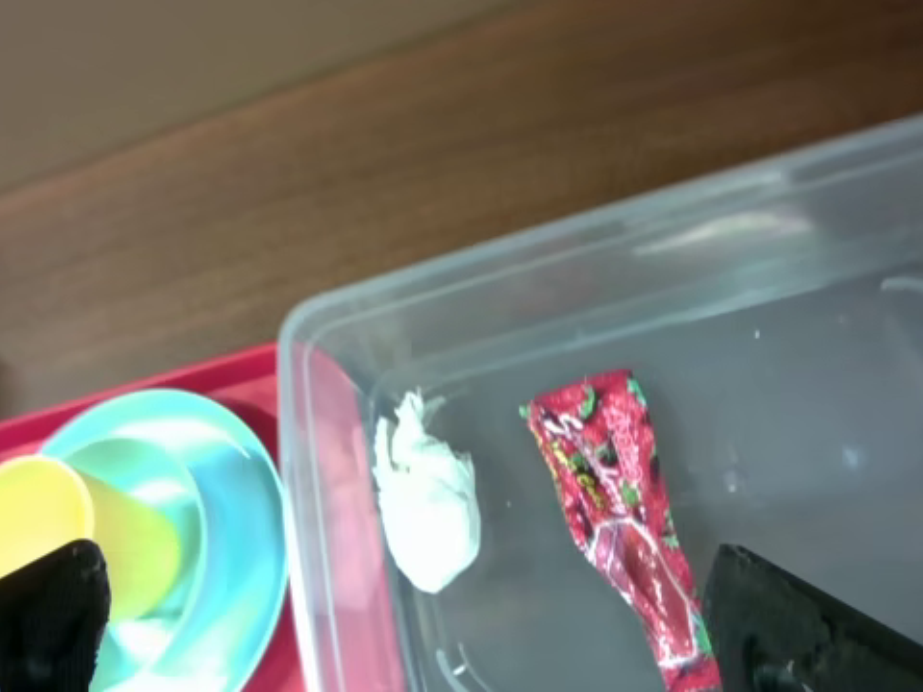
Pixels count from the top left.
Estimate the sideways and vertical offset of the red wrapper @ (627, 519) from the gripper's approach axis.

The in-plane displacement from the gripper axis to the red wrapper @ (627, 519) amounts to 3.8 in right and 4.4 in down.

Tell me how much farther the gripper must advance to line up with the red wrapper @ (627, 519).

5.7 in along the approach axis.

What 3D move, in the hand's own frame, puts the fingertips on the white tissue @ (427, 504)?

Move 0.3 in right, 4.3 in down and 5.9 in forward.

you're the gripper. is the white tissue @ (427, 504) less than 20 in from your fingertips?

yep

